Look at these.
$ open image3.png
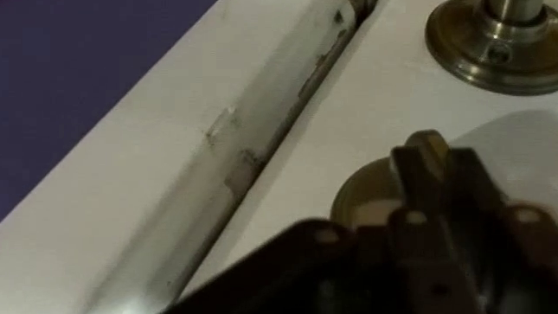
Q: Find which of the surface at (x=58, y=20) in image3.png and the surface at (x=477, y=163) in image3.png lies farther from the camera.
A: I think the surface at (x=58, y=20) in image3.png.
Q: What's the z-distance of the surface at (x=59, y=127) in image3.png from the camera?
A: Looks like 24.8 centimeters.
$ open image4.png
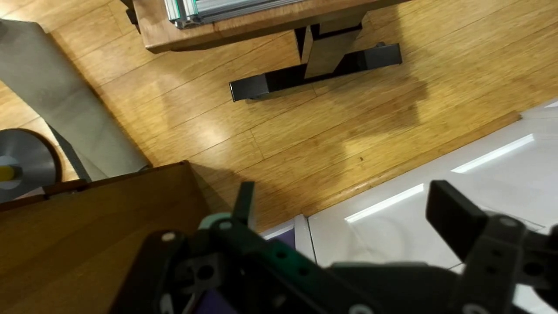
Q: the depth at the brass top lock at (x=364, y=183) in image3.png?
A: 21.4 centimeters, roughly.
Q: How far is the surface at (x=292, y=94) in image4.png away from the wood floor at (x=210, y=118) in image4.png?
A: Close to 37.7 centimeters.
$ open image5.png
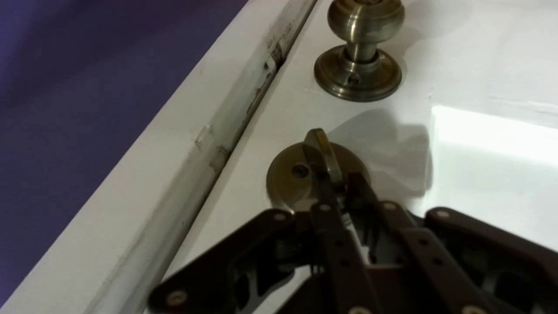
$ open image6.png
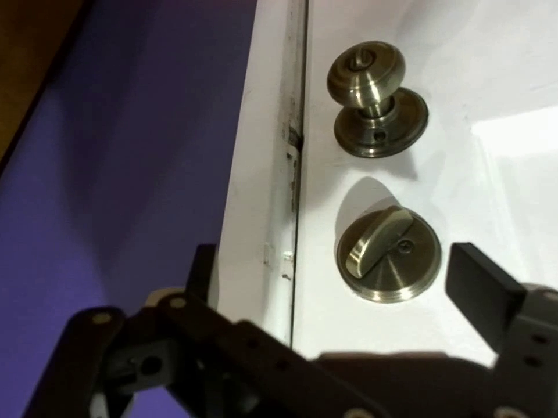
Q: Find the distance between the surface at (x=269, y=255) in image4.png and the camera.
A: About 9.2 centimeters from the camera.
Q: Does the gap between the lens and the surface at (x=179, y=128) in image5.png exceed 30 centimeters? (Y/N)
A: N
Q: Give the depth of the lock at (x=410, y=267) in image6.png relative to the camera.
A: It's about 26.0 centimeters away.
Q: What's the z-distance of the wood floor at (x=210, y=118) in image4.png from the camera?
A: It's about 140.0 centimeters away.
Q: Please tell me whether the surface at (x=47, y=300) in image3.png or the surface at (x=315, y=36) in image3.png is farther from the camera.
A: The surface at (x=315, y=36) in image3.png is the farther one.
